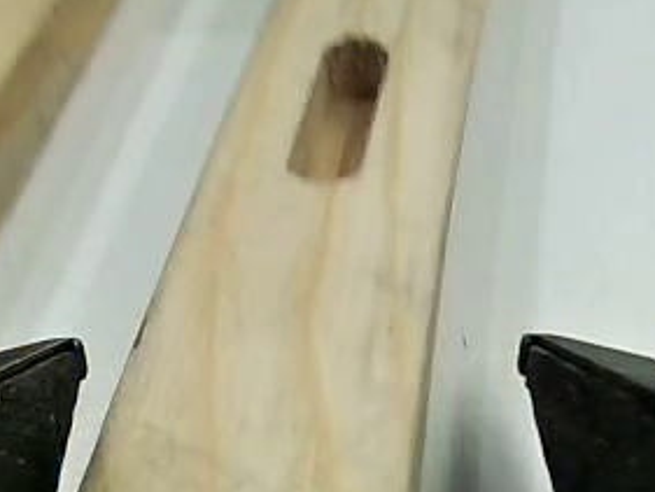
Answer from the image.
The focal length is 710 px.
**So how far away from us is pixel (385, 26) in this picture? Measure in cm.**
Maybe 13.1 cm.

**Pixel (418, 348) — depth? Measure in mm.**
It's 92 mm away.

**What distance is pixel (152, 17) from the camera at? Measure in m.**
Its depth is about 0.175 m.

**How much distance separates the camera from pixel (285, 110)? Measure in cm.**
12.0 cm or so.

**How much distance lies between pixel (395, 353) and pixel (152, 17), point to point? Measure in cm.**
Around 11.9 cm, point to point.

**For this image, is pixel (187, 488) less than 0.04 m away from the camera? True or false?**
false

